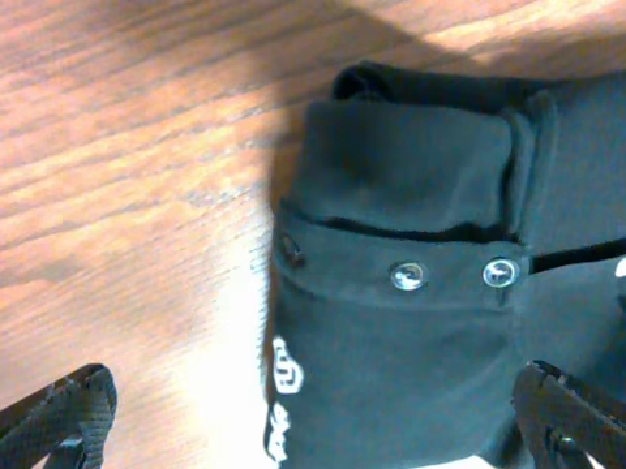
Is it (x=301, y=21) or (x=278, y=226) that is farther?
(x=301, y=21)

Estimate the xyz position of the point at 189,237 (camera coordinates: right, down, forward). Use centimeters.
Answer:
(-6.1, 0.2, 21.1)

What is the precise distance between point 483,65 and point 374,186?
104 mm

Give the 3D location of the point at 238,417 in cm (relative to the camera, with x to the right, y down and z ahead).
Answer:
(-4.2, 10.2, 23.5)

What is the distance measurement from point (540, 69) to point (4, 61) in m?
0.251

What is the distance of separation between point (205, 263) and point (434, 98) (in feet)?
0.434

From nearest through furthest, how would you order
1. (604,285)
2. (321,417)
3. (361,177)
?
(361,177) → (321,417) → (604,285)

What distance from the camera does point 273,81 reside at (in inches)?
7.82

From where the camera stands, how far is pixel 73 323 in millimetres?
215

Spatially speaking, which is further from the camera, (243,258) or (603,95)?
(243,258)

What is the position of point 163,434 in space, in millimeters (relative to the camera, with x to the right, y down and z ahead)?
(-83, 111, 233)

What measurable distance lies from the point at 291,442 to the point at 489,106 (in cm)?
16.6

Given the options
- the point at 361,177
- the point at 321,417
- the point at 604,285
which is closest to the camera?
the point at 361,177

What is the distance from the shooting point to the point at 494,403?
185 millimetres

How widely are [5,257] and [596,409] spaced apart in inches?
9.41

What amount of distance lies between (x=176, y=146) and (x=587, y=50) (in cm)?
20.8

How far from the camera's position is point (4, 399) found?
0.722 feet

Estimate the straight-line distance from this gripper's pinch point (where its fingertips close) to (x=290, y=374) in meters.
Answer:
0.086

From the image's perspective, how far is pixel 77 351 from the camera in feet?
0.716

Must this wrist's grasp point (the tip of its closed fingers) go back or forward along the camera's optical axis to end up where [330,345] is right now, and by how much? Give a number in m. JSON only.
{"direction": "forward", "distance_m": 0.071}

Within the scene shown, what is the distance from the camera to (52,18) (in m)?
0.185

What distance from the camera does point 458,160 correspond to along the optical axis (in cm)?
15.4

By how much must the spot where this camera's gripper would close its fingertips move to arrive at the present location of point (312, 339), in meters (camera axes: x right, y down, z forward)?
(0.000, 0.008, 0.072)

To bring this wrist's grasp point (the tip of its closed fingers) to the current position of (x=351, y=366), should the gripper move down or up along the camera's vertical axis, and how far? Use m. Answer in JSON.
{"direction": "down", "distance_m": 0.019}

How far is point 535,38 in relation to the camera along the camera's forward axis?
0.205 m

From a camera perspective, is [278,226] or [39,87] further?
[39,87]

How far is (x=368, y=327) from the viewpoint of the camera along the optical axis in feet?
0.536
